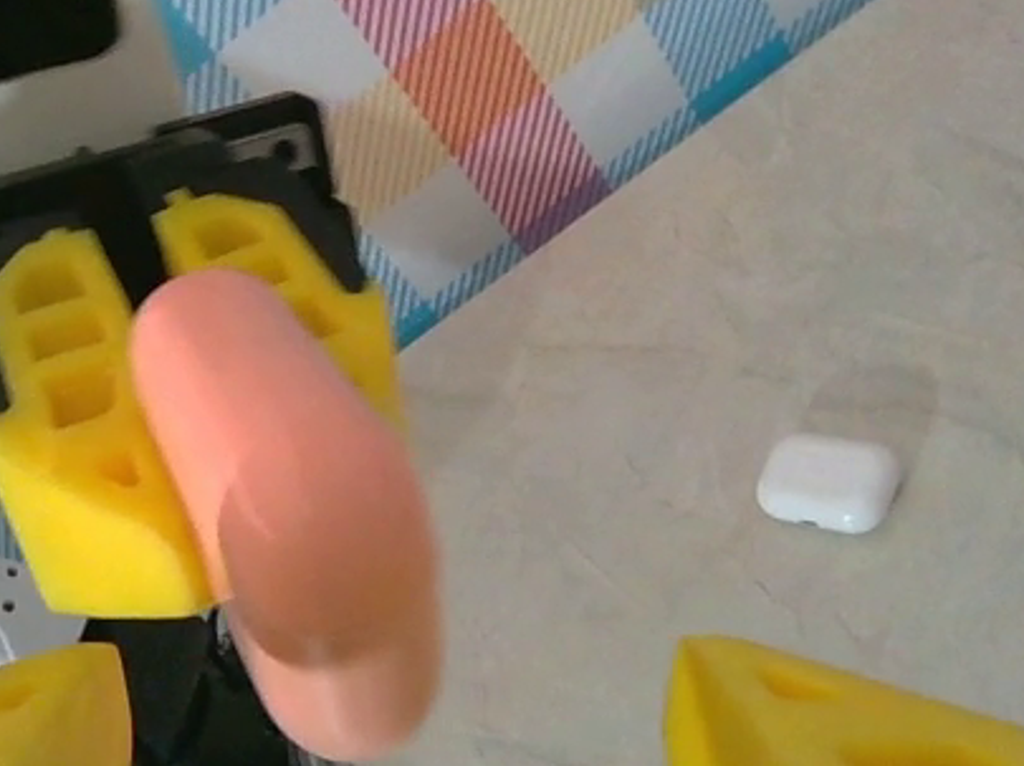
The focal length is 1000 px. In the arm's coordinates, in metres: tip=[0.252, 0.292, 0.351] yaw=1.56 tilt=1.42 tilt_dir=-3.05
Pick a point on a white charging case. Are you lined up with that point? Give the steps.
White charging case: pixel (828, 481)
Spot straight below the gripper: below the image
Error right in the image: about 0.035 m
Error up in the image: about 0.262 m
Image right, in the arm's axes = (cos(yaw), sin(yaw)) = (cos(1.56), sin(1.56)) = (0.011, 1.000)
Image up, in the arm's axes = (-sin(yaw), cos(yaw)) = (-1.000, 0.011)
Move = error right * image right + error up * image up = 0.035 * (0.011, 1.000) + 0.262 * (-1.000, 0.011) = (-0.262, 0.038) m
New position = tip + move = (0.252, 0.292) + (-0.262, 0.038) = (-0.010, 0.330) m
Distance to move = sqrt((-0.262)^2 + 0.038^2) = 0.265 m
Lined up (within 0.02 m)? 0.265 >= 0.02, so no
